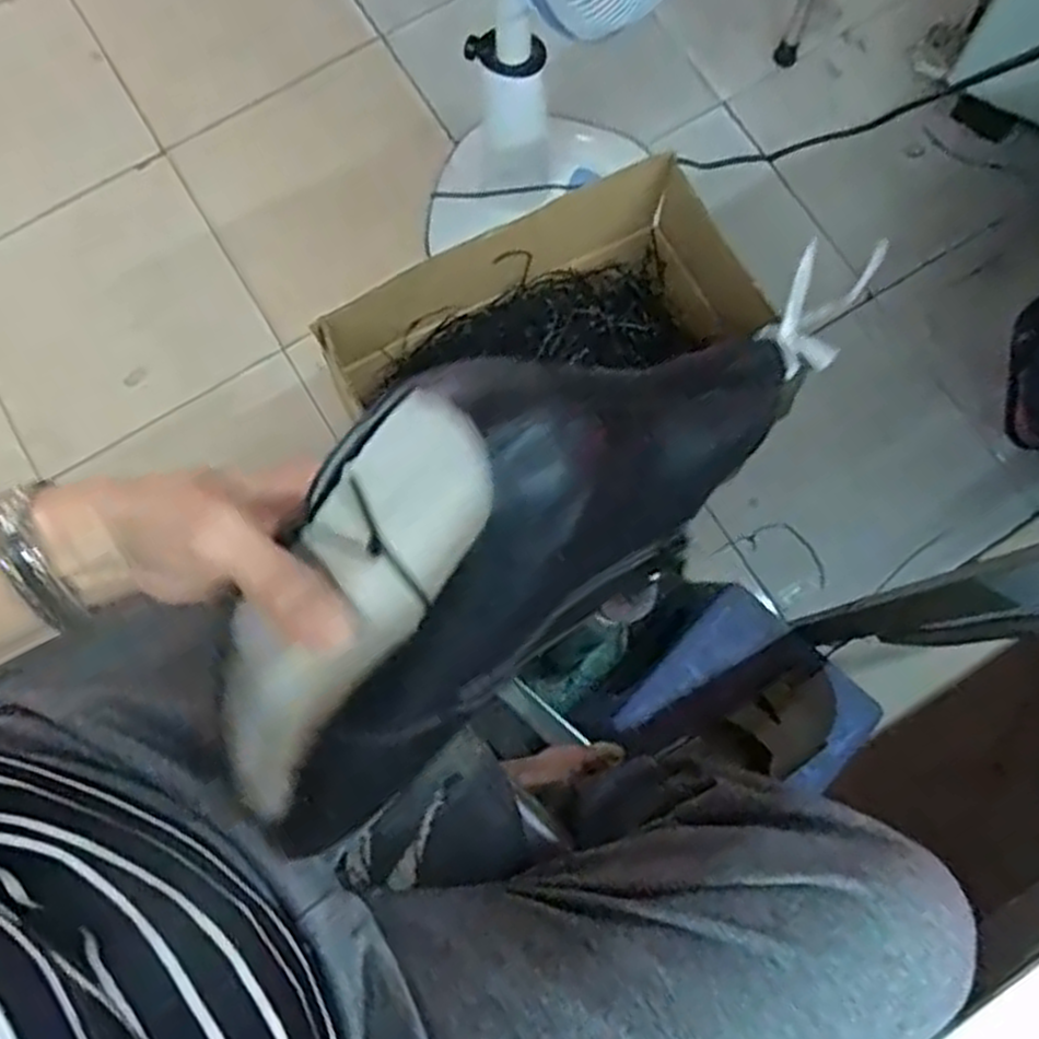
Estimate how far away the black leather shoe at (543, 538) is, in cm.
30.1
